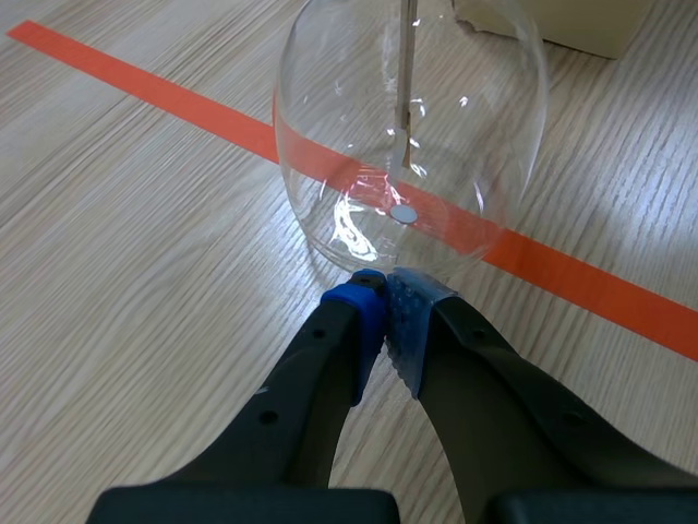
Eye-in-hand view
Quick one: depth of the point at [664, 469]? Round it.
about 7cm
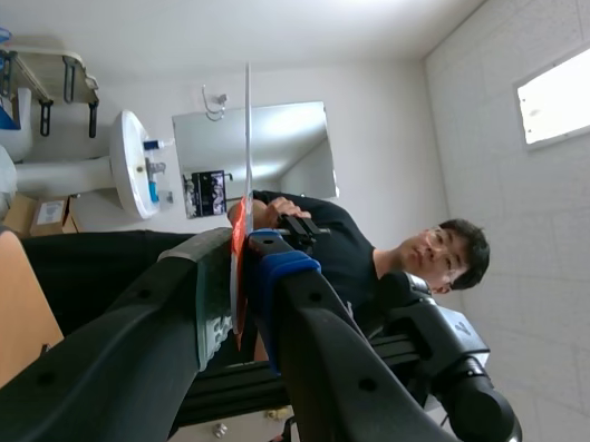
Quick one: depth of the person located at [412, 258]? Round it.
about 123cm
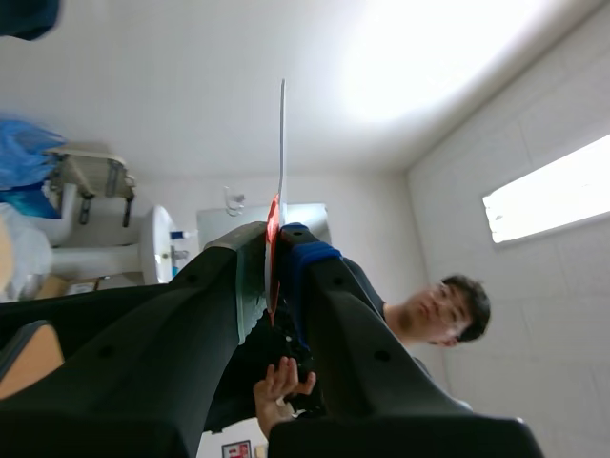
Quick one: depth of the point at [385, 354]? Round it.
about 7cm
